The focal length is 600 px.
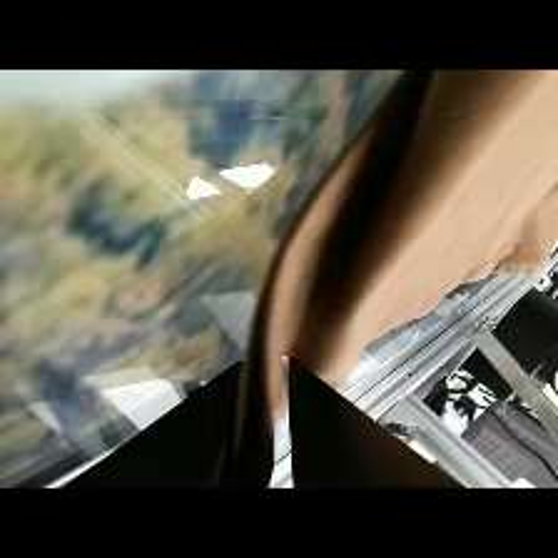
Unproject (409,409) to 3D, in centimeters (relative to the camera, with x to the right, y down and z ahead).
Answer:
(13.4, 10.8, 53.5)

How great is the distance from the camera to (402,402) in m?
0.532

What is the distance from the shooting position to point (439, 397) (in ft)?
2.530

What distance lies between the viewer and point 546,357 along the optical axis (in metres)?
0.711

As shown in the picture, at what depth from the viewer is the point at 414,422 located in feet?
1.758

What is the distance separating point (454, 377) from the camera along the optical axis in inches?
30.43

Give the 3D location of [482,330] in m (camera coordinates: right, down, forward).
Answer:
(0.222, 0.041, 0.598)

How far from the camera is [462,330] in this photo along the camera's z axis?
57.2 cm

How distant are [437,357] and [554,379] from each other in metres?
0.274

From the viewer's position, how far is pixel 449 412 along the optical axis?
2.599ft

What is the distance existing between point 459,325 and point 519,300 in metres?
0.205

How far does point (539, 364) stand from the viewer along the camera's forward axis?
0.717 metres

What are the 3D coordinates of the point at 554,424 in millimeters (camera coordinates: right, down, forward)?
(278, 129, 565)

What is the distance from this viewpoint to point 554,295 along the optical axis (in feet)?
2.410
